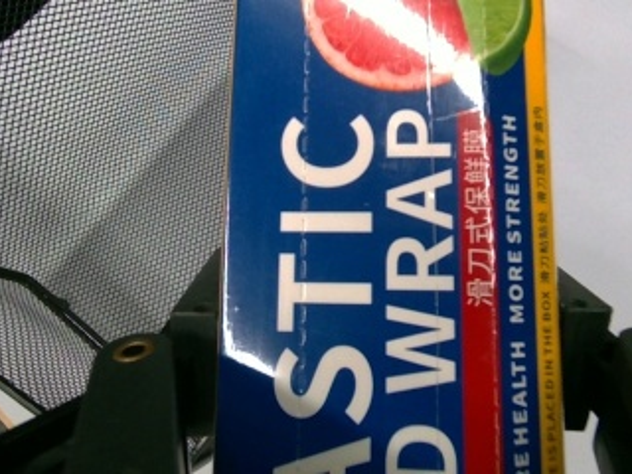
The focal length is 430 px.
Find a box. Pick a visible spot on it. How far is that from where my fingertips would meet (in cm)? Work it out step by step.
Where the fingertips would meet: at (369, 261), depth ≈ 11.2 cm
Box: at (390, 328), depth ≈ 5.6 cm
Ahead = object depth − fingertip depth = 5.6 − 11.2 = -5.6 cm
Right of the fingertips ≈ -0.2 cm
Down from the fingertips ≈ 0.5 cm
Total distance = √(ahead² + right² + down²) = √((-5.6)² + (-0.2)² + 0.5²) = 5.6 cm
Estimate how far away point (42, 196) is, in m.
0.302
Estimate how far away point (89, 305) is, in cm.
27.4
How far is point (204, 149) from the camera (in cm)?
30.0
